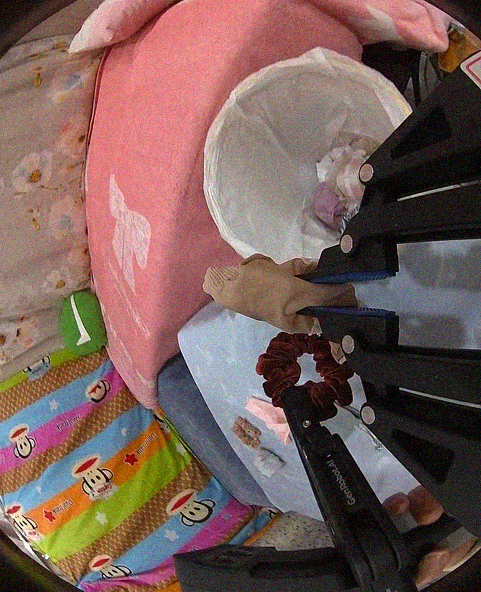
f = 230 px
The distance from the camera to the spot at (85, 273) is 0.969 metres.
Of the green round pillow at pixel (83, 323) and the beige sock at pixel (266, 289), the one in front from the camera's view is the beige sock.
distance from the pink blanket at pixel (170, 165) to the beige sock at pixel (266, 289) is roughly 0.266 metres
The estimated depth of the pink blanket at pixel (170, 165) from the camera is 0.272 metres.
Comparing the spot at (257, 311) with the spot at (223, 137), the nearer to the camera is the spot at (257, 311).
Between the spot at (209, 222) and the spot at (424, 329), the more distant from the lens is the spot at (209, 222).
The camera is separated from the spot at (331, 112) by 0.230 metres.
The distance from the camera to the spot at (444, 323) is 0.143 metres.
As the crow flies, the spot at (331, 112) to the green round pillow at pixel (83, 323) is 1.303 metres.
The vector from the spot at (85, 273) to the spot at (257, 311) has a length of 1.204 metres.
